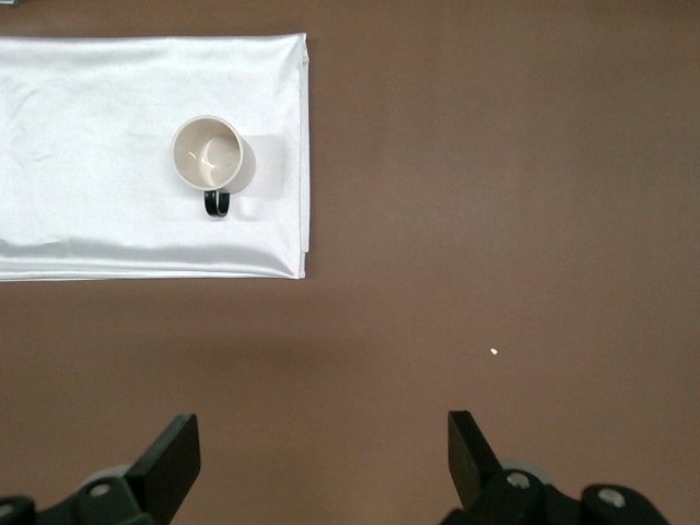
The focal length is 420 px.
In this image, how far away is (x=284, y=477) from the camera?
25.06 inches

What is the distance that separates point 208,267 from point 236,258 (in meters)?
0.044

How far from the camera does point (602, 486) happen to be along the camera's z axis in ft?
0.327

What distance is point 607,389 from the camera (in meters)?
0.620

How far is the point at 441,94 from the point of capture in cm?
60.7

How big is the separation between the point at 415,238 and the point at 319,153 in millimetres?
186

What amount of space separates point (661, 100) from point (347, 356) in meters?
0.583

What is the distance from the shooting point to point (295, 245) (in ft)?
2.016

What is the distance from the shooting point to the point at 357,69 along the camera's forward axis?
1.996 feet

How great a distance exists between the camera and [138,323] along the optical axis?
634mm

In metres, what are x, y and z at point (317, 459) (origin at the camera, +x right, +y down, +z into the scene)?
(-0.052, 0.295, 0.634)

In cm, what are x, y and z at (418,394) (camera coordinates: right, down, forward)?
(9.8, 19.3, 62.7)

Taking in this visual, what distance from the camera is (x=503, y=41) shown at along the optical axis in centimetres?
60.1

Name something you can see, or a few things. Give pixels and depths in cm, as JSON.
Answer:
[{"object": "white mug", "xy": [209, 153], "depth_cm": 62.0}]

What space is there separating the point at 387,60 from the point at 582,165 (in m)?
0.319
